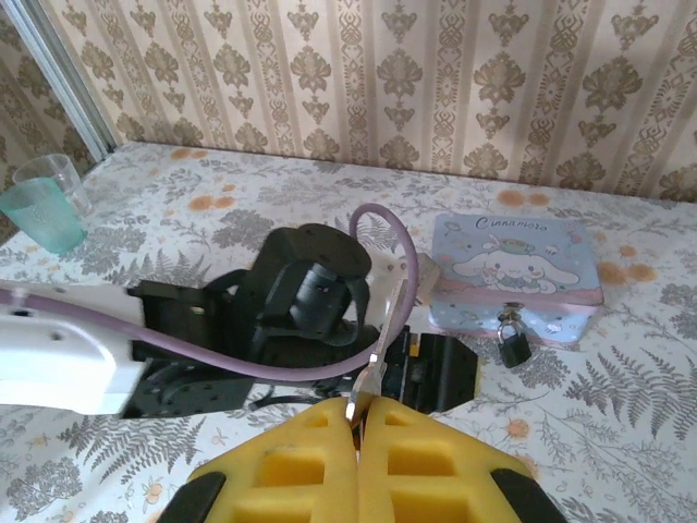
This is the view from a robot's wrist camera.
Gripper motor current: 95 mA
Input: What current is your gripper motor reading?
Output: My gripper motor current reads 95 mA.
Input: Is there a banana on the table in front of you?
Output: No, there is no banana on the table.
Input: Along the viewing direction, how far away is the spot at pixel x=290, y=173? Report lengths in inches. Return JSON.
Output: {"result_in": 29.5}
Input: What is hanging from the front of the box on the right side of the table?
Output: It is a black padlock.
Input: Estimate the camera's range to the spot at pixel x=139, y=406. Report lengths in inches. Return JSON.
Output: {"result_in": 9.9}
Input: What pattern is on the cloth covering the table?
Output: Ferns, leaves and orange flowers
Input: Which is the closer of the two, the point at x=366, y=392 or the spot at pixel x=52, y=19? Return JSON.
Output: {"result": "point at x=366, y=392"}
